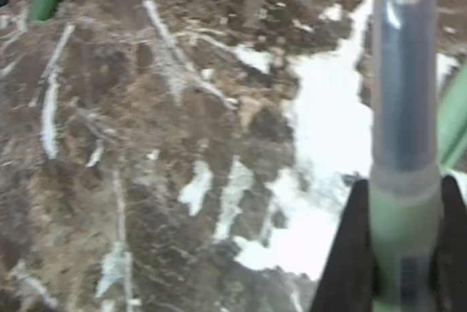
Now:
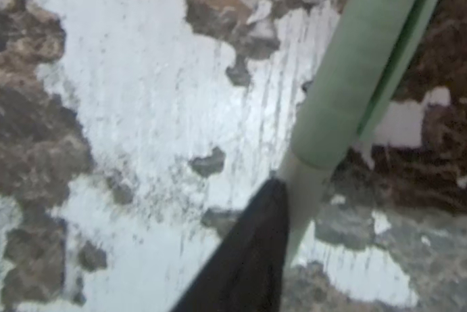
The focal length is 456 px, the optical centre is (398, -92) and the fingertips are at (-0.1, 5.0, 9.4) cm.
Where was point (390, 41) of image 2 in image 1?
[456, 131]
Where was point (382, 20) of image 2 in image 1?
[454, 115]
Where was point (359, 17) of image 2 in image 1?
[442, 114]
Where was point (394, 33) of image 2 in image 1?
[458, 127]
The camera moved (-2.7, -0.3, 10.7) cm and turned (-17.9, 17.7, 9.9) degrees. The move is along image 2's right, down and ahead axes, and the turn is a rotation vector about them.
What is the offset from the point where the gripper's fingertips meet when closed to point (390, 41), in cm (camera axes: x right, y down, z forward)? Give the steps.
Same point in image 1: (456, 131)
Lens distortion: small, but non-square pixels can throw off triangulation
Depth: about 9.7 cm
Right of the camera = (x - centre x) * depth / focal length = (390 - 398) * 9.7 / 456 = -0.2 cm
Down from the camera = (y - centre y) * depth / focal length = (41 - (-92)) * 9.7 / 456 = 2.8 cm
Offset = (right, down, depth) - fingertips = (-0.2, 2.8, 9.7) - (-0.1, 5.0, 9.4) = (-0.1, -2.2, 0.3) cm
Between the fingers? no
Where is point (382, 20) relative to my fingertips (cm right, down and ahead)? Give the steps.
Same point in image 1: (454, 115)
Lens distortion: small, but non-square pixels can throw off triangulation
Depth: about 9.5 cm
Right of the camera = (x - centre x) * depth / focal length = (382 - 398) * 9.5 / 456 = -0.3 cm
Down from the camera = (y - centre y) * depth / focal length = (20 - (-92)) * 9.5 / 456 = 2.3 cm
Offset = (right, down, depth) - fingertips = (-0.3, 2.3, 9.5) - (-0.1, 5.0, 9.4) = (-0.2, -2.7, 0.1) cm
Between the fingers? no
